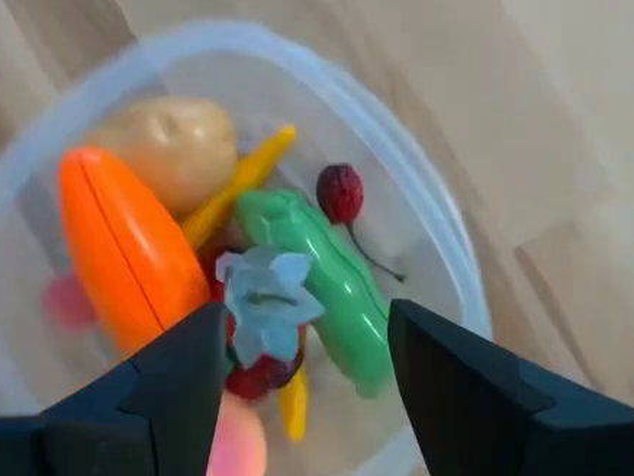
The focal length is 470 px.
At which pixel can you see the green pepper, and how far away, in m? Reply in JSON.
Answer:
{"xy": [325, 304], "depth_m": 0.168}

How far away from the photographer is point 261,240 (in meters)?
0.165

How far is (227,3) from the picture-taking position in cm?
20.4

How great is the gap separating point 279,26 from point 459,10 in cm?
7.6

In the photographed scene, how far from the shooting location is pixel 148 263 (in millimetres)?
140

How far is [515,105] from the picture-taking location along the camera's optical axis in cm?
20.4

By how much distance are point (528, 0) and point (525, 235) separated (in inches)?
3.82

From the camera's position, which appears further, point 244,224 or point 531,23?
point 531,23

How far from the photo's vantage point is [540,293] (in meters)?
0.207

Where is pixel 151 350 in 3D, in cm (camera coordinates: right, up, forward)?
(-2.7, -1.9, 7.5)

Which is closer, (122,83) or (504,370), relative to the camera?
(504,370)

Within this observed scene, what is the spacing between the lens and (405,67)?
204mm

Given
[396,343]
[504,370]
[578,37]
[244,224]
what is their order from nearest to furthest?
[504,370]
[396,343]
[244,224]
[578,37]

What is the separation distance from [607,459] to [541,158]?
17.6 cm

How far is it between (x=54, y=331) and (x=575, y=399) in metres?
0.217

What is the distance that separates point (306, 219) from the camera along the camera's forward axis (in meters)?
0.167

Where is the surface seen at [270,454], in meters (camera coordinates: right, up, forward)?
(-0.022, -0.099, 0.211)

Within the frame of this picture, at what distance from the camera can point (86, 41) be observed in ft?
0.675
